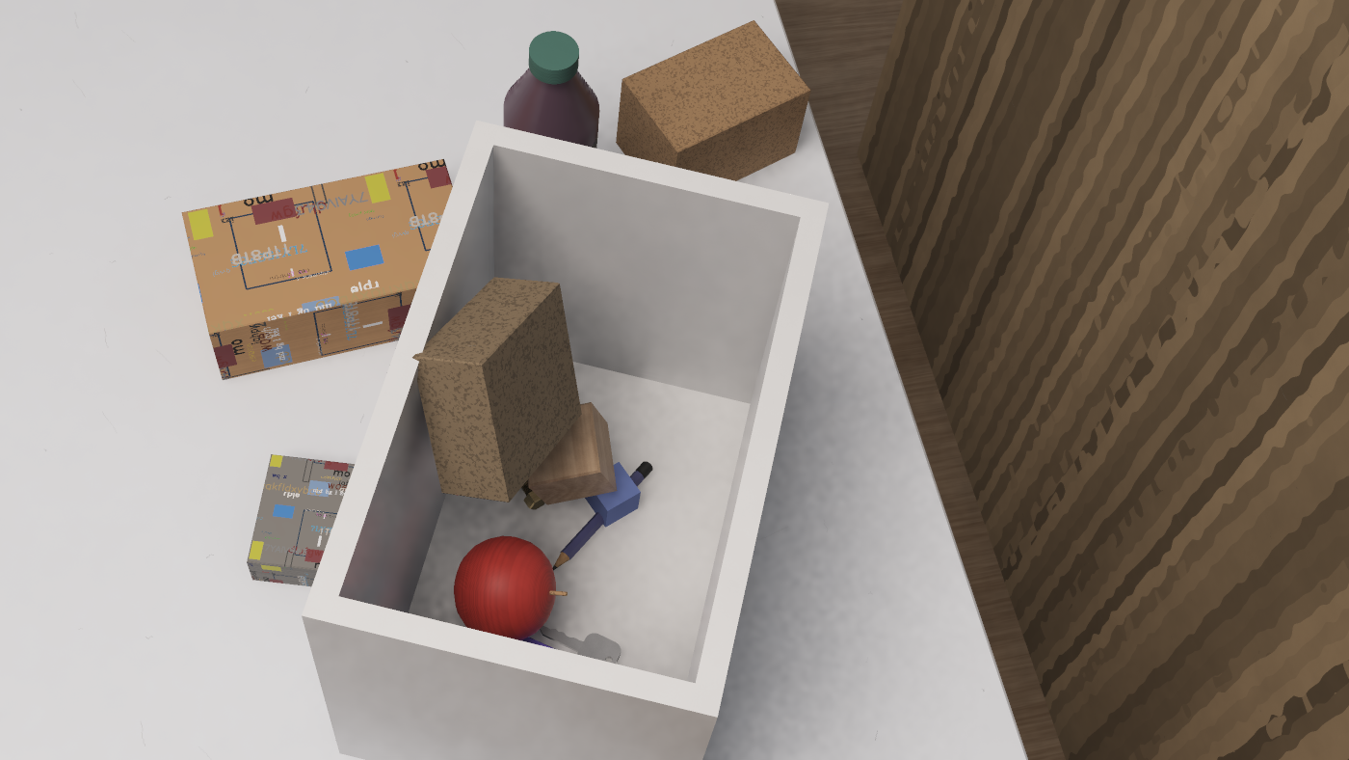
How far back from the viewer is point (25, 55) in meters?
1.22

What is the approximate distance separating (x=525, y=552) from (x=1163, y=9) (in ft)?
2.55

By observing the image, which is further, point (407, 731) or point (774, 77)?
point (774, 77)

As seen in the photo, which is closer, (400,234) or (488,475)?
(488,475)

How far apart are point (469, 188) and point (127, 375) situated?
312 mm

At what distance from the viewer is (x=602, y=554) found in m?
1.07

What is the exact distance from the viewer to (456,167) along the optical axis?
1203mm

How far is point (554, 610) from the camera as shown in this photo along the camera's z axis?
104.9 cm

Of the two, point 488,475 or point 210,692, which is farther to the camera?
point 210,692

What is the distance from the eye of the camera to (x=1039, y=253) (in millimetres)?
1764

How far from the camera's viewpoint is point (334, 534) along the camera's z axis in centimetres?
82.7

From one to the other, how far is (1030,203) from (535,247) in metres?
0.87

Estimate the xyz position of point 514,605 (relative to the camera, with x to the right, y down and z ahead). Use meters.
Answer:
(-0.091, 0.128, 0.978)

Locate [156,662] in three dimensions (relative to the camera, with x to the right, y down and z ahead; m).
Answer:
(-0.305, 0.166, 1.015)

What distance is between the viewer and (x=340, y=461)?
1087 mm

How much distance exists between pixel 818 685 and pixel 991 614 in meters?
0.99

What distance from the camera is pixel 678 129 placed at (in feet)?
3.76
